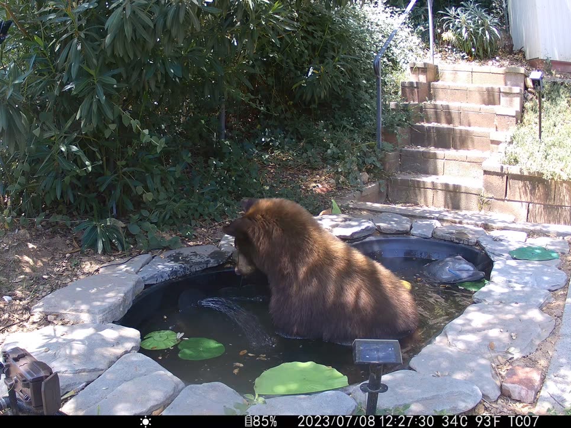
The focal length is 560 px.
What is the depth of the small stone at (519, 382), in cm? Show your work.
Endpoints: (503, 377), (539, 389)
Actual size ≈ 21.9 cm
Size in the image = sqrt((539 - 503)^2 + (389 - 377)^2) = 38 px
Distance = focal length * actual size / size in the image = 560 * 21.9 / 38 = 322.7 cm
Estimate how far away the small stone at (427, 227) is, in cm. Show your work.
Endpoints: (411, 224), (440, 225)
Actual size ≈ 31.7 cm
Size in the image = sqrt((440 - 411)^2 + (225 - 224)^2) = 29 px
Distance = focal length * actual size / size in the image = 560 * 31.7 / 29 = 612.1 cm
